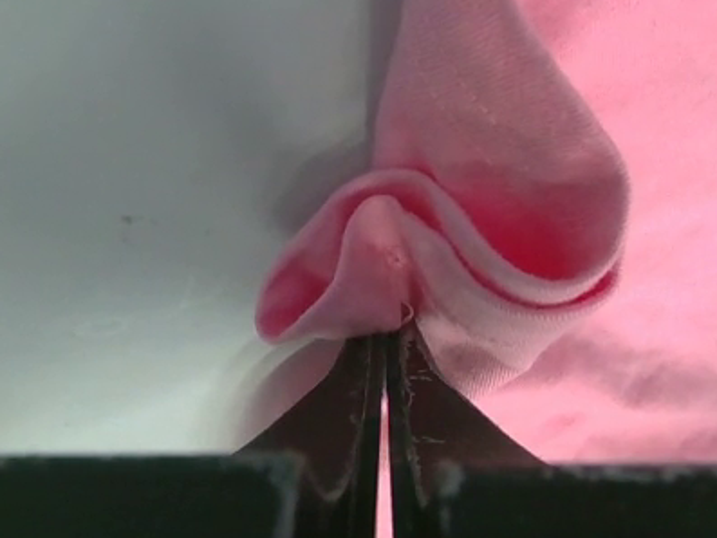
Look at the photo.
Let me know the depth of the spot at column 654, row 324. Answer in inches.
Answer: The spot at column 654, row 324 sits about 8.4 in away.
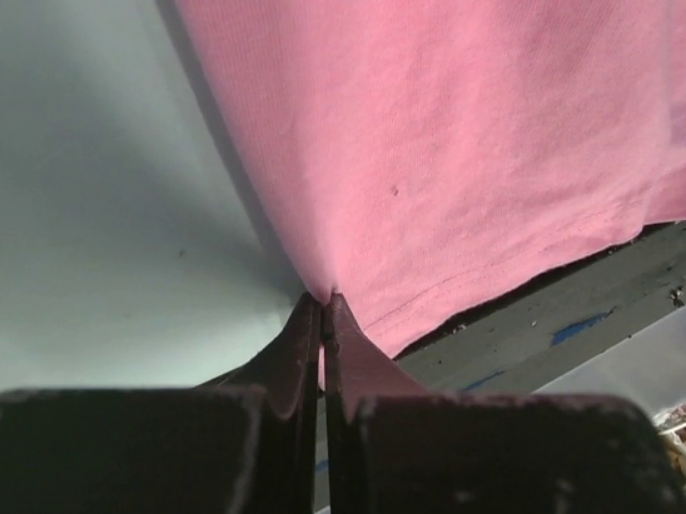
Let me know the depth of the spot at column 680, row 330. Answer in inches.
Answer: The spot at column 680, row 330 sits about 16.1 in away.
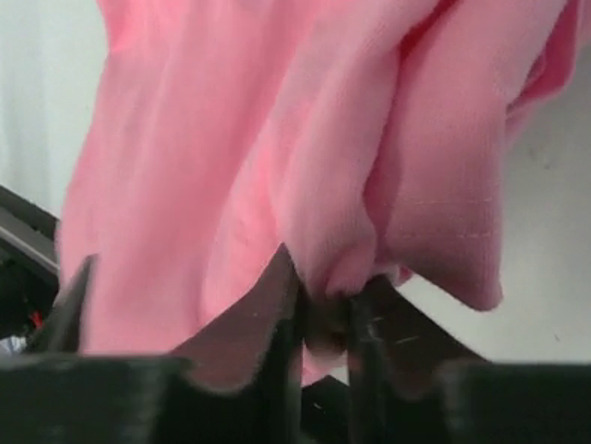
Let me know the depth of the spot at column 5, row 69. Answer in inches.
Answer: The spot at column 5, row 69 sits about 19.8 in away.
